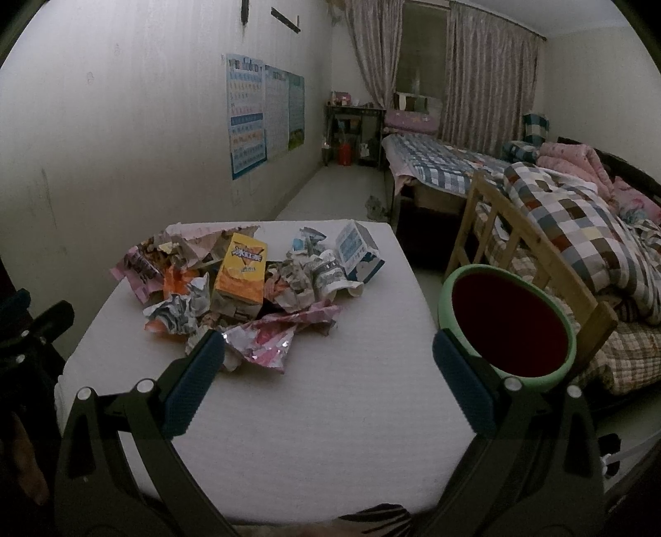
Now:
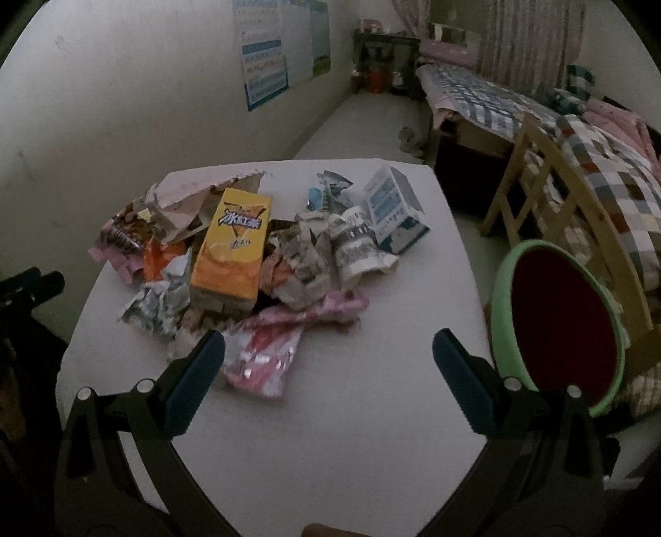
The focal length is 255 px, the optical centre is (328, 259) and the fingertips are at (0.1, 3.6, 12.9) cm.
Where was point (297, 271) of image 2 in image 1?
[291, 284]
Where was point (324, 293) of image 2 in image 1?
[310, 304]
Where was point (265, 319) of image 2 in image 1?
[268, 319]
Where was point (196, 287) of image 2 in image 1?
[220, 291]
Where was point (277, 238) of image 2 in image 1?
[274, 268]
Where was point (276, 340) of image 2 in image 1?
[275, 337]
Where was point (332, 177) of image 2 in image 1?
[310, 232]
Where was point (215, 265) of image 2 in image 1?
[232, 280]
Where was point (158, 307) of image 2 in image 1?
[184, 308]
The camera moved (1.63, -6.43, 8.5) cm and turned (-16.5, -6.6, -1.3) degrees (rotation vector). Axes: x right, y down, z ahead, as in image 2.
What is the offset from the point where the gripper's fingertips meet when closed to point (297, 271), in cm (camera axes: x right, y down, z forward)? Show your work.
Match in image 1: (291, 284)
Lens distortion: small
Corrected for the turn = (291, 284) rotated by (16.5, 6.6, 1.3) degrees = (321, 209)
Disparity in y = 209 − 271 = -62 px
Pixels from centre = 209 − 259 = -50 px
Depth = (focal length × move down − pixels from centre × move ahead) / disparity = (255 × (-6.43) − (-50) × 8.5) / (-62) = (-1639.65 − (-425)) / (-62) = -1214.65 / (-62) = 19.6 cm
Right of the camera = (x − centre x) × depth / focal length = (297 − 328) × 19.6 / 255 = -2.4 cm
Down from the camera = (y − centre y) × depth / focal length = (271 − 259) × 19.6 / 255 = 0.9 cm
From the fingertips = (right, down, depth) − fingertips = (-2.4, 0.9, 19.6) − (0.1, 3.6, 12.9) = (-2.5, -2.7, 6.7) cm
Between the fingers? no
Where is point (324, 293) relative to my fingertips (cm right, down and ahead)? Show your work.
Match in image 1: (310, 304)
Lens distortion: small
Corrected for the turn = (310, 304) rotated by (16.5, 6.6, 1.3) degrees = (339, 230)
Disparity in y = 230 − 293 = -63 px
Pixels from centre = 230 − 259 = -29 px
Depth = (focal length × move down − pixels from centre × move ahead) / disparity = (255 × (-6.43) − (-29) × 8.5) / (-63) = (-1639.65 − (-246.5)) / (-63) = -1393.15 / (-63) = 22.1 cm
Right of the camera = (x − centre x) × depth / focal length = (324 − 328) × 22.1 / 255 = -0.3 cm
Down from the camera = (y − centre y) × depth / focal length = (293 − 259) × 22.1 / 255 = 2.9 cm
From the fingertips = (right, down, depth) − fingertips = (-0.3, 2.9, 22.1) − (0.1, 3.6, 12.9) = (-0.4, -0.7, 9.2) cm
Between the fingers? no
